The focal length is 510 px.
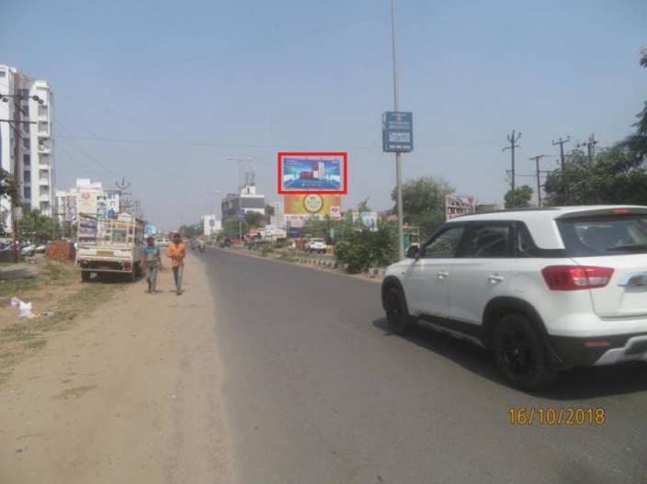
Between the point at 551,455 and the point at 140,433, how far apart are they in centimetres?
320

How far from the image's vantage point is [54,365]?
6.38m

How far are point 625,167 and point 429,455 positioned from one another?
22.8 m

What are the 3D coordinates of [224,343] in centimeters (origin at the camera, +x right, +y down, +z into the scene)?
(-151, 155, 780)

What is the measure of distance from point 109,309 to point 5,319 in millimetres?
2157

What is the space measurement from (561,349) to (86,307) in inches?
417

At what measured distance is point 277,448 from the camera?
3908 mm

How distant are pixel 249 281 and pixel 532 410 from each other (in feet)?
50.0

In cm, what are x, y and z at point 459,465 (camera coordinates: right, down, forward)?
(94, 154, 354)

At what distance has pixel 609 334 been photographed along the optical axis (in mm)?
4395

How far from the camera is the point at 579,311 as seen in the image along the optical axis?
441 cm

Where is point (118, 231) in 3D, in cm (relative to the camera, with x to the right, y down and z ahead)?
(-762, -38, 1902)

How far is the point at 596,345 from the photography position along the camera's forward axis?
437 centimetres

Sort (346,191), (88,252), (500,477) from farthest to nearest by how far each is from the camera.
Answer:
1. (346,191)
2. (88,252)
3. (500,477)

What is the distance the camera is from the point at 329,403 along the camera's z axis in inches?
192

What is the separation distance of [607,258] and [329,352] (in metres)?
3.71

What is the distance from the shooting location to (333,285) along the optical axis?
55.2ft

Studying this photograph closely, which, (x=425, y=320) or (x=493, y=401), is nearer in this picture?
(x=493, y=401)

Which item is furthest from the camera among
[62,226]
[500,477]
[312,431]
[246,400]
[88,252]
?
[62,226]

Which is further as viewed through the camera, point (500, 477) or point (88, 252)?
point (88, 252)

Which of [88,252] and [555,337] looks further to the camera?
[88,252]

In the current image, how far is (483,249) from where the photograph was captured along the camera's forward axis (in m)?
5.68

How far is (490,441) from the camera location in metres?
3.90
